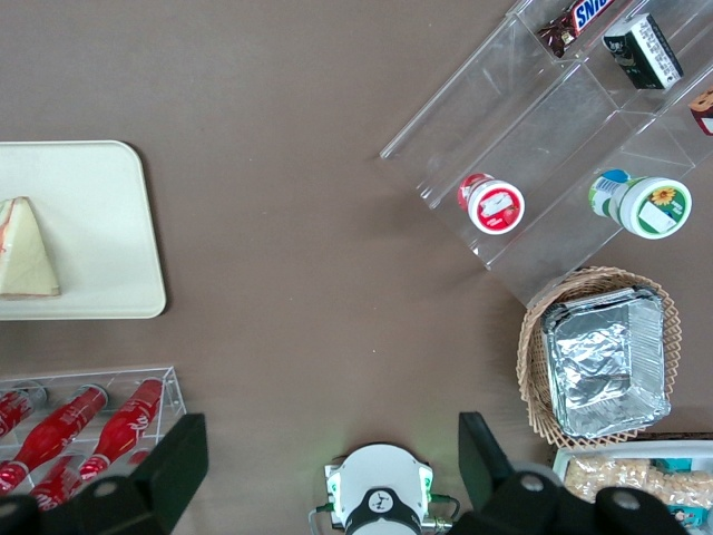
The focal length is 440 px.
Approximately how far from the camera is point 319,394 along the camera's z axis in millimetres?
715

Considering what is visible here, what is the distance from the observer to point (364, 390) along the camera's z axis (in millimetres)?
713

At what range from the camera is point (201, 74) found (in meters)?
0.559

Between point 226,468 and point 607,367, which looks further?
point 226,468

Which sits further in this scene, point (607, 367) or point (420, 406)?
point (420, 406)

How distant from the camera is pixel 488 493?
0.353 ft

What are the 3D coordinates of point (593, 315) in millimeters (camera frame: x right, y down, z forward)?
(304, 69, 588)

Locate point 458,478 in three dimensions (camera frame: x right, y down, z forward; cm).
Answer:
(17.1, 38.7, 80.0)

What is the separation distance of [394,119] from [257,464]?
60.4 centimetres

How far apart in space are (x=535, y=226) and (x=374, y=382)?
34.0cm

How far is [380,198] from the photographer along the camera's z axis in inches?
23.99

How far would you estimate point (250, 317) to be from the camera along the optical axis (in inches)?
26.29

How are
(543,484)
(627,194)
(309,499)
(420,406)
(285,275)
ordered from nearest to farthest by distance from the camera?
(543,484) < (627,194) < (285,275) < (420,406) < (309,499)

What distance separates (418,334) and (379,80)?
1.204ft

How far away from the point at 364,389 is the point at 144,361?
349 mm

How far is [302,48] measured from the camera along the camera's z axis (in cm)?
55.0

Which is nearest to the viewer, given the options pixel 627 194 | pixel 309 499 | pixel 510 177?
pixel 627 194

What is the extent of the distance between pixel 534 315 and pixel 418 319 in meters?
0.167

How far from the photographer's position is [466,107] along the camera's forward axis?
57.0 centimetres

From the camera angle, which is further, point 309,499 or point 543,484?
point 309,499

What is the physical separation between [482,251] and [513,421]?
316mm

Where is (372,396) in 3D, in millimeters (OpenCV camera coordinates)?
(15, 214, 716)

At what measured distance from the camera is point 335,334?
0.678 meters
